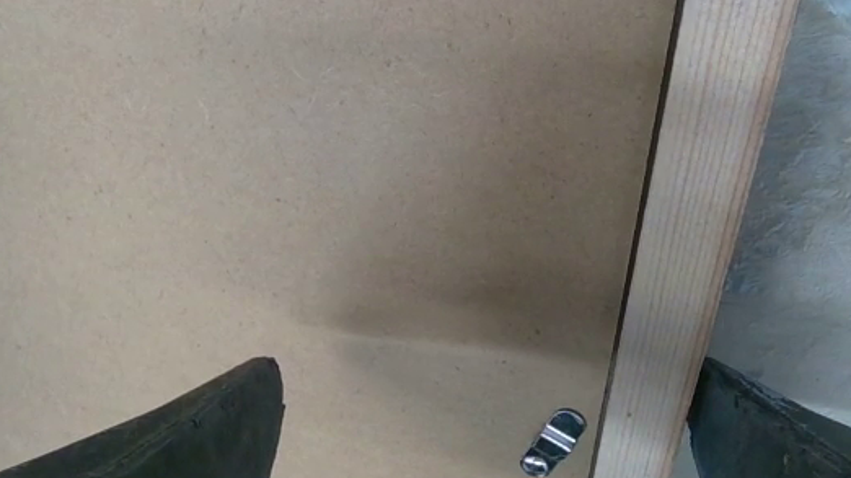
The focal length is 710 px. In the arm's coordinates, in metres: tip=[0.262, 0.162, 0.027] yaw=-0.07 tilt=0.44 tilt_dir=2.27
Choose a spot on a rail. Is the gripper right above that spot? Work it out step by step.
Rail: at (732, 95)
Going straight down, the gripper lands at: (499, 343)
Gap right in the image ~ 0.041 m
Gap up in the image ~ 0.064 m
Image right, in the arm's axes = (cos(yaw), sin(yaw)) = (cos(-0.07), sin(-0.07)) = (0.998, -0.070)
Image up, in the arm's axes = (-sin(yaw), cos(yaw)) = (0.070, 0.998)
Move = gap right * image right + gap up * image up = 0.041 * (0.998, -0.070) + 0.064 * (0.070, 0.998) = (0.045, 0.061) m
Goal = tip + move = (0.262, 0.162) + (0.045, 0.061) = (0.307, 0.223) m
Distance to move = sqrt(0.045**2 + 0.061**2) = 0.076 m
Lined up (within 0.02 m)? 0.076 >= 0.02, so no
